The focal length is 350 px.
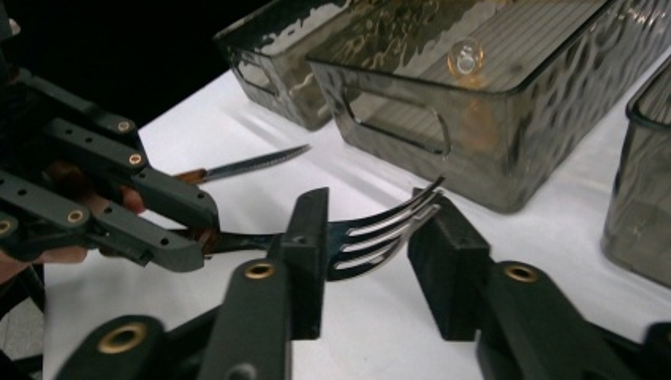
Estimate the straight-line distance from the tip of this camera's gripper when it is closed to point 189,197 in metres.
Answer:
0.081

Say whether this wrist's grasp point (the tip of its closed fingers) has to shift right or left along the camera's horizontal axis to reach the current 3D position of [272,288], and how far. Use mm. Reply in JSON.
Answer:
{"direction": "left", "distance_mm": 20}

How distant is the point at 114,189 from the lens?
17.5cm

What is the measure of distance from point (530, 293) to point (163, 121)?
0.519m

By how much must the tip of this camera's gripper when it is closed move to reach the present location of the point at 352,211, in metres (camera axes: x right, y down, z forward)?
(0.002, 0.008, 0.117)

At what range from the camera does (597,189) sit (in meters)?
0.175

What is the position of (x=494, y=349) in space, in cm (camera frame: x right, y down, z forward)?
(3.0, 3.0, 6.4)

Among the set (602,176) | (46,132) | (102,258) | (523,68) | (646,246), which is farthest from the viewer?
(102,258)

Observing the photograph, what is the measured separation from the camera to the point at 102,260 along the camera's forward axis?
0.301 meters

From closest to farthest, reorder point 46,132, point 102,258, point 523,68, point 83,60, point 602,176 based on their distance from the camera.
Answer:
1. point 46,132
2. point 602,176
3. point 523,68
4. point 102,258
5. point 83,60

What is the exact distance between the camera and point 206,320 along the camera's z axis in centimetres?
6.6

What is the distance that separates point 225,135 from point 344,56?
0.181 m

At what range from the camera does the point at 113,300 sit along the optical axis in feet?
0.845

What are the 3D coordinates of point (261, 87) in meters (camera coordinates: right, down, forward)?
(-0.073, -0.101, 0.340)

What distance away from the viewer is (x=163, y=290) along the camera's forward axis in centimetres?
24.4

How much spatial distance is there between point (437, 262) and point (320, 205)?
1.24 inches

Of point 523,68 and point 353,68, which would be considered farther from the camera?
point 523,68

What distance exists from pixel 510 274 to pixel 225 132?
0.365m

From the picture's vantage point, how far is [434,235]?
0.265 feet

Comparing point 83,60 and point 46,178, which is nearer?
point 46,178

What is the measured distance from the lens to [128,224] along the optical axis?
0.135 metres

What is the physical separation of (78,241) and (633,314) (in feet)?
0.720

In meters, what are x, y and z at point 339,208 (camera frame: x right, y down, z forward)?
(0.003, 0.012, 0.236)

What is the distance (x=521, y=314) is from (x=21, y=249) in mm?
164

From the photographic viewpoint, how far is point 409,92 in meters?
0.172

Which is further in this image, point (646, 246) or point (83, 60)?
point (83, 60)

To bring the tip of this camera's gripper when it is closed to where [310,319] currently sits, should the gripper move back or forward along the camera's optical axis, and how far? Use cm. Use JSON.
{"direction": "back", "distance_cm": 3.9}
